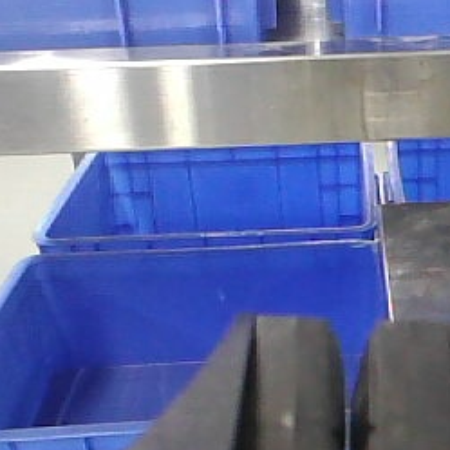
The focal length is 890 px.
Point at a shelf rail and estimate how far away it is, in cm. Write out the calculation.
Position in the image: (309, 100)
Opposite edges: (343, 55), (346, 142)
Span in pixels = √((346 − 343)² + (142 − 55)²) = 87 px
Physical span ≈ 5.8 cm
Depth = focal length × physical span ÷ span in pixels = 890 × 5.8 ÷ 87 = 59.3 cm
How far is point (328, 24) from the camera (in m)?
0.656
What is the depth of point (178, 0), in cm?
60.0
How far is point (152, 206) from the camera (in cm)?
142.1
